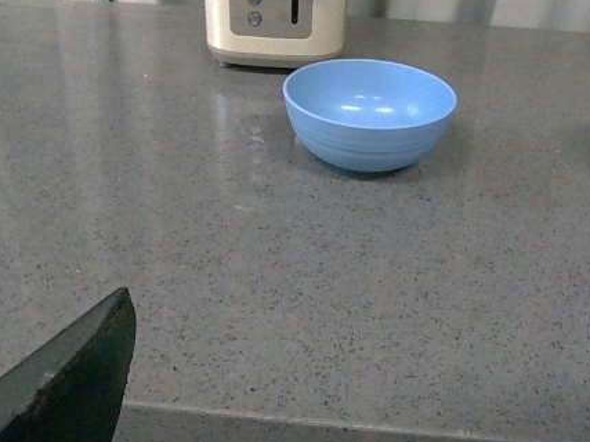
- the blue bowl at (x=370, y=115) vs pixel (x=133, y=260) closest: pixel (x=133, y=260)
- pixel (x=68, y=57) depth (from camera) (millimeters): 633
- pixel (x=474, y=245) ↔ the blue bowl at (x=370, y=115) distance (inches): 7
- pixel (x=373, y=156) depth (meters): 0.39
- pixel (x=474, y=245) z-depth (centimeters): 36
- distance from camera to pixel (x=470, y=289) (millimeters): 321
